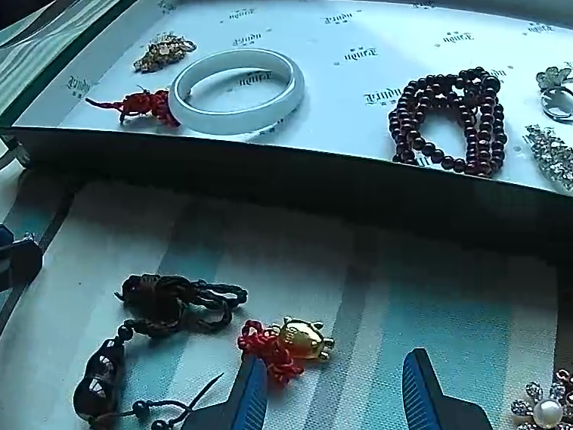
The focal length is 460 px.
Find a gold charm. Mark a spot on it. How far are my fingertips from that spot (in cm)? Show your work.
Where the fingertips would meet: at (339, 379), depth: about 12.9 cm
Gold charm: at (301, 338), depth: about 14.5 cm
Ahead = object depth - fingertip depth = 14.5 - 12.9 = 1.6 cm
Right of the fingertips: about -1.2 cm
Down from the fingertips: about -0.9 cm
Straight-line distance = sqrt(ahead^2 + right^2 + down^2) = sqrt(1.6^2 + (-1.2)^2 + (-0.9)^2) = 2.2 cm
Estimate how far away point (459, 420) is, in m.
0.090
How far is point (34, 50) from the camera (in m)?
0.326
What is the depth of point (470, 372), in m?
0.139
